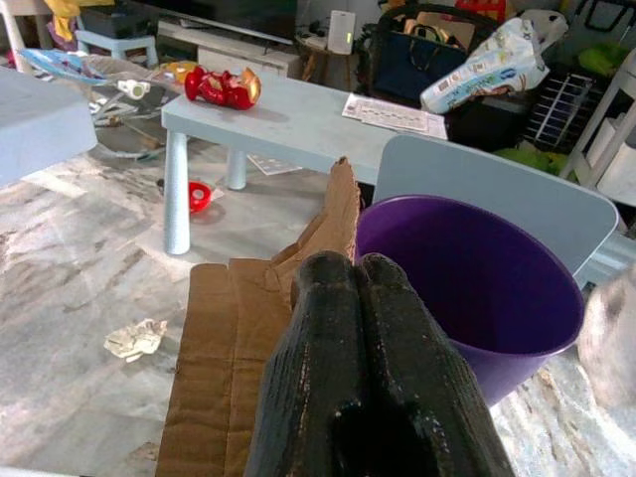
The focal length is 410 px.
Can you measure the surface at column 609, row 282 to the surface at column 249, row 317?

126.5 centimetres.

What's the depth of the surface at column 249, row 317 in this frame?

14.4 centimetres.

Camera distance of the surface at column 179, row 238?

121.7 centimetres.

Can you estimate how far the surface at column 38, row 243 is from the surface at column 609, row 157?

179.3 centimetres.

